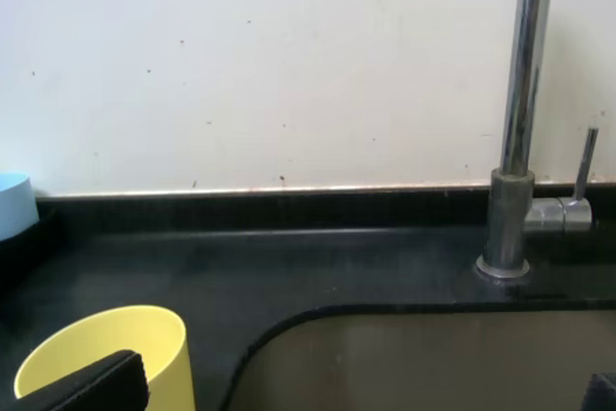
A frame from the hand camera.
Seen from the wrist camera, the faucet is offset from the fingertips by 12.9 centimetres right.
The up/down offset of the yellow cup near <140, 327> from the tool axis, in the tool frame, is 9.7 centimetres down.
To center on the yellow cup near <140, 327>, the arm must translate left.
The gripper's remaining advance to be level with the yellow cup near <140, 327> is 12.9 centimetres.
